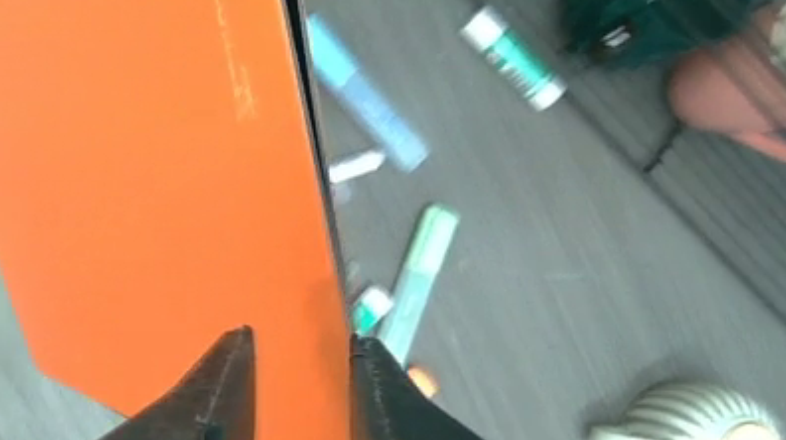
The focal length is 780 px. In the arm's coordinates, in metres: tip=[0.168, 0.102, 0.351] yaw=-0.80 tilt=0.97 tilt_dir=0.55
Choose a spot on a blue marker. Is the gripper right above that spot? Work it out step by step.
Blue marker: pixel (338, 70)
Going straight down, the gripper lands at: (142, 318)
Offset right in the image ≈ 0.117 m
Offset up in the image ≈ 0.157 m
Image right, in the arm's axes = (cos(yaw), sin(yaw)) = (cos(-0.80), sin(-0.80)) = (0.697, -0.717)
Image up, in the arm's axes = (-sin(yaw), cos(yaw)) = (0.717, 0.697)
Move = offset right * image right + offset up * image up = 0.117 * (0.697, -0.717) + 0.157 * (0.717, 0.697) = (0.194, 0.026) m
Target = tip + move = (0.168, 0.102) + (0.194, 0.026) = (0.362, 0.128) m
Length of the move = sqrt(0.194^2 + 0.026^2) = 0.196 m
Lined up (within 0.02 m)? 0.196 >= 0.02, so no
